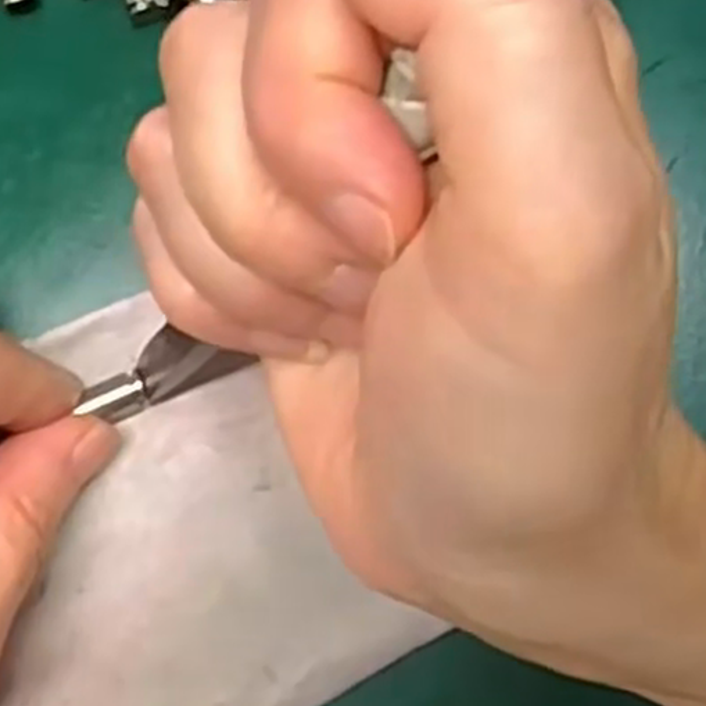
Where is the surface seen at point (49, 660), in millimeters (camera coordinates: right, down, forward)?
(-55, 56, 202)

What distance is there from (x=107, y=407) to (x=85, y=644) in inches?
1.70

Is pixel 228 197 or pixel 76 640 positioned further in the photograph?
pixel 76 640

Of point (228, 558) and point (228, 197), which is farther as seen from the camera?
point (228, 558)

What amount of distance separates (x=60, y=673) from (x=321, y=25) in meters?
0.135

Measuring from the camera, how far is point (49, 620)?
0.204 meters

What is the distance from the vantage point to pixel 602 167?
110 mm

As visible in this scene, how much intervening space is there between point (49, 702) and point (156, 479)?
0.143ft

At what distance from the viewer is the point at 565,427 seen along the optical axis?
0.394 feet

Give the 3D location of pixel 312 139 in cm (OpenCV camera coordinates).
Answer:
(-0.4, -2.4, 12.1)

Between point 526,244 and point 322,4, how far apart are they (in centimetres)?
3.6

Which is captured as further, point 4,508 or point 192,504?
point 192,504

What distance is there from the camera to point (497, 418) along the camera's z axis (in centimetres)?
12.0

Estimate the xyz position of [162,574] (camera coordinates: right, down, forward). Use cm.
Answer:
(-3.6, 4.1, 20.7)

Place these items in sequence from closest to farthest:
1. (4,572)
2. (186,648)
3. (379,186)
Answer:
(379,186)
(4,572)
(186,648)

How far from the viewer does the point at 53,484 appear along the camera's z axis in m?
0.195

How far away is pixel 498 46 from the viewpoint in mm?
108

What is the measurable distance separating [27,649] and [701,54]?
179 millimetres

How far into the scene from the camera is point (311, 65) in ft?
0.391

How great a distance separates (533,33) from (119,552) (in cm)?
13.6

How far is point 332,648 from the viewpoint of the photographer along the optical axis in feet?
0.673

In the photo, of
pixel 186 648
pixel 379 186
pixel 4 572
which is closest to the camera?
pixel 379 186

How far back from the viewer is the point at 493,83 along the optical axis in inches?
4.28
